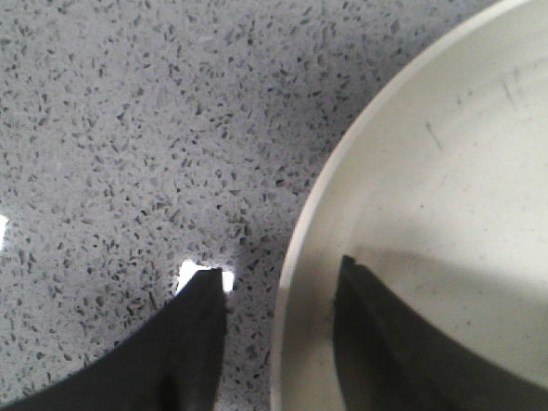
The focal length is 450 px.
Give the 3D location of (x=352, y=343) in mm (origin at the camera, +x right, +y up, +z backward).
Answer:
(17, -31, -102)

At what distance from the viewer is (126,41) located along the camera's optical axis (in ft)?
0.491

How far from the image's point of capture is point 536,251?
12.9cm

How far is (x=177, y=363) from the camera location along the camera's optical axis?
0.080m

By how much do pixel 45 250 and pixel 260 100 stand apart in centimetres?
8.6

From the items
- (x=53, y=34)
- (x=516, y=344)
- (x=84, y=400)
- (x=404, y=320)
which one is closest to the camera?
(x=84, y=400)

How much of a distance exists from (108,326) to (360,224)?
0.285 feet

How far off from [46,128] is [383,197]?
11.2 centimetres

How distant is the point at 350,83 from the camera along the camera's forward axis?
0.138 metres

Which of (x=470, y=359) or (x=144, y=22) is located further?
(x=144, y=22)

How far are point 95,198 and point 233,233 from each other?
4.8 centimetres

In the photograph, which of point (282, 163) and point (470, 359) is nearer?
point (470, 359)

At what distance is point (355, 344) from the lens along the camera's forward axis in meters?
0.100

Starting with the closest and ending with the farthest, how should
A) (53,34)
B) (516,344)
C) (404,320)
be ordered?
(404,320)
(516,344)
(53,34)

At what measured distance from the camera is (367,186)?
12.6 centimetres

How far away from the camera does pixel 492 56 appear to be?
0.390 feet

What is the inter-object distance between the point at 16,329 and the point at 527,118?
0.564 feet

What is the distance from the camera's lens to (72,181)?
151 millimetres

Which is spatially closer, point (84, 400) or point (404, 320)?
point (84, 400)

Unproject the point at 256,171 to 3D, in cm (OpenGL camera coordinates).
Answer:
(-0.6, 1.1, -14.2)

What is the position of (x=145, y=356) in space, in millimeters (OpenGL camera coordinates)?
(-21, -25, -76)

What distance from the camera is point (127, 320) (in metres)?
0.148

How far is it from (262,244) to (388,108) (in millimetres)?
56
